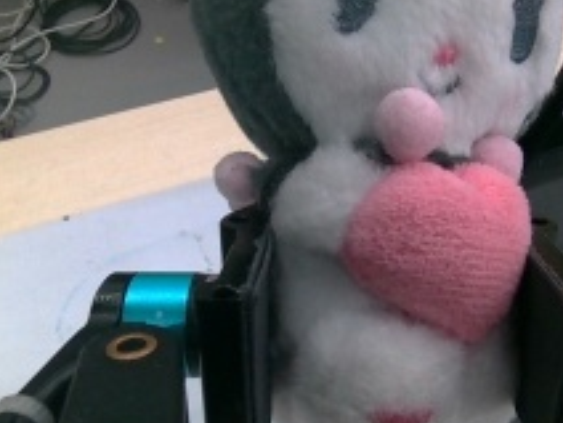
1. Camera-to-small plush toy at (389, 184) range?
Approximately 2.5 inches.
2. is the camera less than 1 inch away from the point at (219, 360)
Reply YES or NO.
NO.
3. what is distance of the point at (487, 160) to the camera
Approximately 2.8 inches.
4. Tell me how far into the scene the point at (415, 78) sits, measured from the camera.
Approximately 2.5 inches.
5. Find the real distance, not the image one, between the point at (219, 360) and the small plush toy at (389, 184).
Approximately 1.3 inches.
